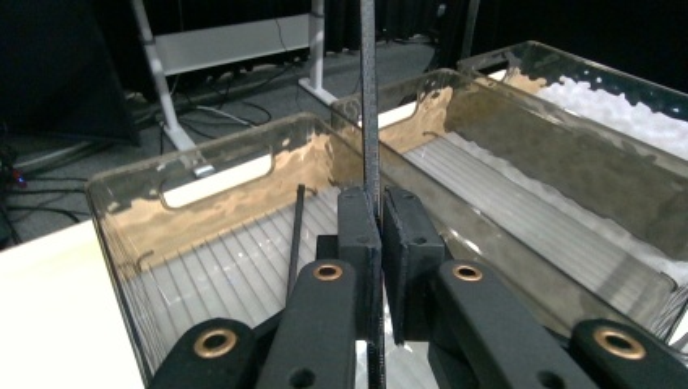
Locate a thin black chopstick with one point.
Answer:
(369, 98)

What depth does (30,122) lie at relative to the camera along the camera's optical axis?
1237 mm

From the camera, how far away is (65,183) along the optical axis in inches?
50.58

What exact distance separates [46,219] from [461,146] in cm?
138.8

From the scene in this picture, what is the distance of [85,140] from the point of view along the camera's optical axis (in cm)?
125.5

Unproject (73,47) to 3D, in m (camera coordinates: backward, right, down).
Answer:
(-1.041, -0.805, -0.438)

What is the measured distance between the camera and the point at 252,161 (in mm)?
268

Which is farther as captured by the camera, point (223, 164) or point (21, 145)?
point (21, 145)

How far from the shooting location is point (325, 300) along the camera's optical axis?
2.43 inches

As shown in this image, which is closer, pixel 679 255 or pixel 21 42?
pixel 679 255

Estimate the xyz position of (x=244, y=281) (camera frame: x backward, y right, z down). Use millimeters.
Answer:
(-246, -70, 61)

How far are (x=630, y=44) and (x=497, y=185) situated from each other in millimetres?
400

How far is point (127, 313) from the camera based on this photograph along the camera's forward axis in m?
0.149

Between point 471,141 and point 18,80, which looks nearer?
point 471,141

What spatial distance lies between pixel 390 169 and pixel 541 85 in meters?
0.330

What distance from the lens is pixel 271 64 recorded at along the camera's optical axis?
2053mm

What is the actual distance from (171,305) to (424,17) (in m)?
2.736

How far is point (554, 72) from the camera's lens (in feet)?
1.442
